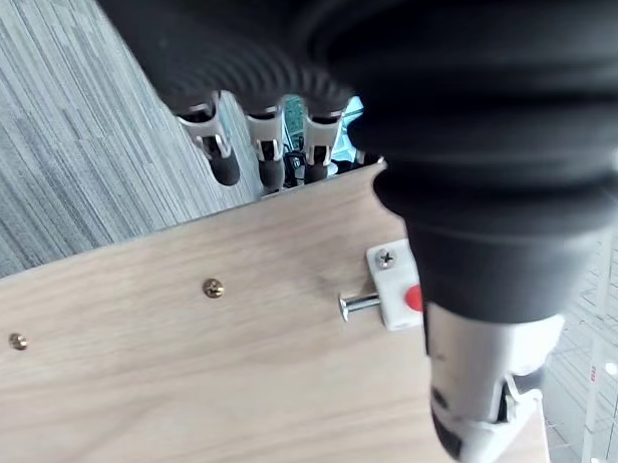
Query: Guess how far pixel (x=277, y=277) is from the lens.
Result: Around 0.090 metres.
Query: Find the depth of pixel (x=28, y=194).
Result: 0.787 metres from the camera.
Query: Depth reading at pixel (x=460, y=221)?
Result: It's 0.041 metres away.
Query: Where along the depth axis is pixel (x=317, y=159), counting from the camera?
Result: Depth: 0.172 metres.
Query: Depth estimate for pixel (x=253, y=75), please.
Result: Roughly 0.061 metres from the viewpoint.
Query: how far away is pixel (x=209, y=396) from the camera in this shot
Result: Maybe 0.098 metres.
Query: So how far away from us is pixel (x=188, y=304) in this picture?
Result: Depth: 0.091 metres.
